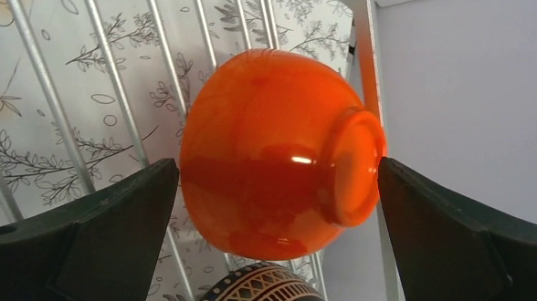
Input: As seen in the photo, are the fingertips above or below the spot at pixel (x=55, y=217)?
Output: The fingertips appear above the spot at pixel (x=55, y=217) in the photo.
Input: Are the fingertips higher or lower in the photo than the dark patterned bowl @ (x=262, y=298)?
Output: In the photo, the fingertips appear higher than the dark patterned bowl @ (x=262, y=298).
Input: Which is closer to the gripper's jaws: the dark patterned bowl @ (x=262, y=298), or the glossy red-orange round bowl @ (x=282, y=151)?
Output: For the dark patterned bowl @ (x=262, y=298) versus the glossy red-orange round bowl @ (x=282, y=151), the item nearer the tool tip is the glossy red-orange round bowl.
